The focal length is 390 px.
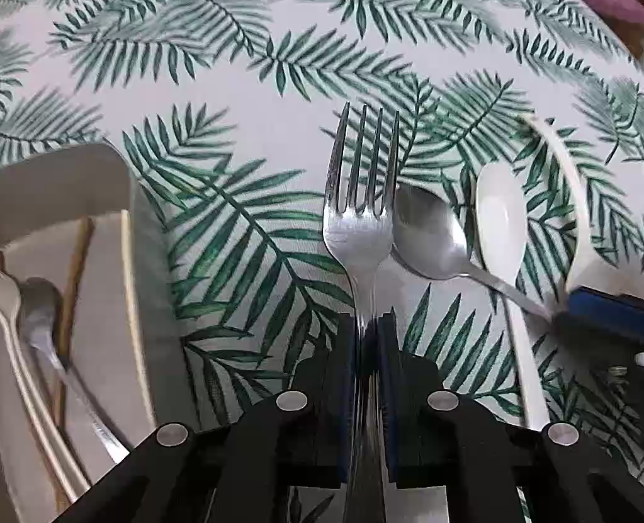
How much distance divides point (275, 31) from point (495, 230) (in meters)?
0.204

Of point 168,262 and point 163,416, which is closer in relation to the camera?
point 163,416

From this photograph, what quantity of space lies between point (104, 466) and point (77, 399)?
0.104 feet

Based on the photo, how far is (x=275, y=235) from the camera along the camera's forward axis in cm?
18.3

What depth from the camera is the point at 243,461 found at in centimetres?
6.6

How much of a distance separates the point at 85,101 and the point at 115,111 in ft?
0.103

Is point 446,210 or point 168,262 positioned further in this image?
point 446,210

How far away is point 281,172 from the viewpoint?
0.196 metres

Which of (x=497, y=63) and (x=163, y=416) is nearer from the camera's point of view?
(x=163, y=416)

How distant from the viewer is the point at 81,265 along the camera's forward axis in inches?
6.48

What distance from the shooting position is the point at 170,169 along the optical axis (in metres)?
0.192

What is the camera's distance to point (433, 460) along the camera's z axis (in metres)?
0.068

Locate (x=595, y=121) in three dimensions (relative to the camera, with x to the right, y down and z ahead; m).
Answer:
(0.221, -0.112, 0.243)

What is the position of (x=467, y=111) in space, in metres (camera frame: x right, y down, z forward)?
(0.094, -0.098, 0.227)

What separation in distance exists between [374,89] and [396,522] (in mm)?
238

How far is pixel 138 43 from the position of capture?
231mm

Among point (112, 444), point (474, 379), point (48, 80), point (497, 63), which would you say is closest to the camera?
point (112, 444)

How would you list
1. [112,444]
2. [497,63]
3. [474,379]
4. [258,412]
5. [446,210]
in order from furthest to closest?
[497,63], [446,210], [474,379], [112,444], [258,412]

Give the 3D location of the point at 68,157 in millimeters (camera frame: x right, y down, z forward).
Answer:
(-108, -40, 133)

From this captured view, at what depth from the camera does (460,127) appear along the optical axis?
220 millimetres

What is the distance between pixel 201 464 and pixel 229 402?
0.084 meters

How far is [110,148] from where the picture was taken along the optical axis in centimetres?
13.1

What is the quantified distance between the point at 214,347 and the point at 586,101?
0.333m
